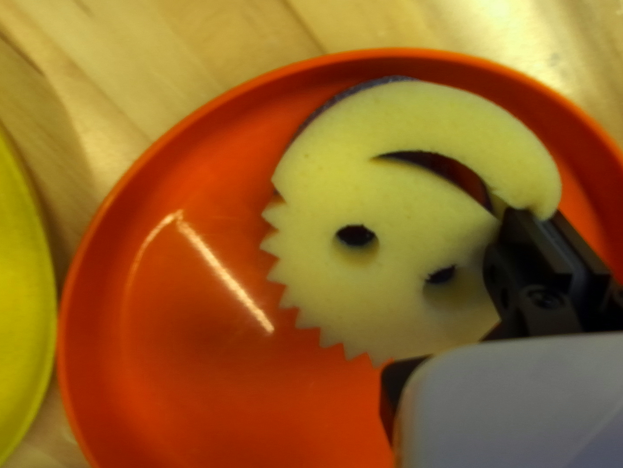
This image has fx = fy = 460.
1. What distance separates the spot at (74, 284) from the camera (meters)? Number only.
0.171
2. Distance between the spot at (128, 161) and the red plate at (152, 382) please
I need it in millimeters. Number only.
98
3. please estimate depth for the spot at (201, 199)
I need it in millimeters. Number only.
185
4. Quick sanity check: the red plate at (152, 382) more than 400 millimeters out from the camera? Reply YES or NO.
NO
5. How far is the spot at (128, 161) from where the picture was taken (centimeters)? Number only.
18.0
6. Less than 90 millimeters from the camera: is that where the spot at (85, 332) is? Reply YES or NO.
NO
